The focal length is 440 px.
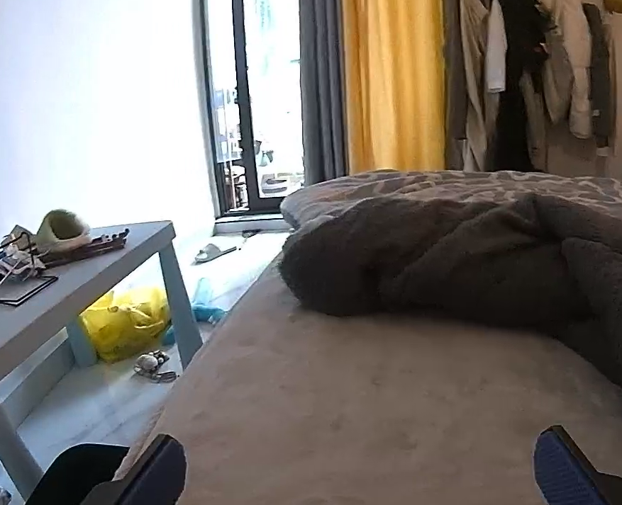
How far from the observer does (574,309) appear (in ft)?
1.43

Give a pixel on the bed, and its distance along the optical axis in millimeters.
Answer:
(396, 433), 336 millimeters

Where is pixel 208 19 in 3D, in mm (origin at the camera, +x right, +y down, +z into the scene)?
(-642, -1420, 2326)

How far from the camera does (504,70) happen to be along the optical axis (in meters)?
1.61

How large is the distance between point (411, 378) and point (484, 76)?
5.499ft

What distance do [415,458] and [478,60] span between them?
1.80 m

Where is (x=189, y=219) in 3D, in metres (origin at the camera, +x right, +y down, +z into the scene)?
(-0.668, -0.193, 2.345)

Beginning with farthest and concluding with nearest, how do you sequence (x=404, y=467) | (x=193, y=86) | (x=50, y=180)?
(x=193, y=86), (x=50, y=180), (x=404, y=467)

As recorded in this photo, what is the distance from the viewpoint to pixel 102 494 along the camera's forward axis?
2.97 inches

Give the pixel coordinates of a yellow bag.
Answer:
[126, 319]

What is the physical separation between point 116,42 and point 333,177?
4.070 ft

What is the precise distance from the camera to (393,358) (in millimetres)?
455

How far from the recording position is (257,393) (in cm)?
40.1

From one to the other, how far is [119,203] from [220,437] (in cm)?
158.2

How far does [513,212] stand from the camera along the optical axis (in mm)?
517

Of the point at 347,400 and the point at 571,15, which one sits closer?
the point at 347,400

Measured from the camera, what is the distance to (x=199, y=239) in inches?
96.58

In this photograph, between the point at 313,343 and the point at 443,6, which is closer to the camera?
the point at 313,343

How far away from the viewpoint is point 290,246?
1.798ft
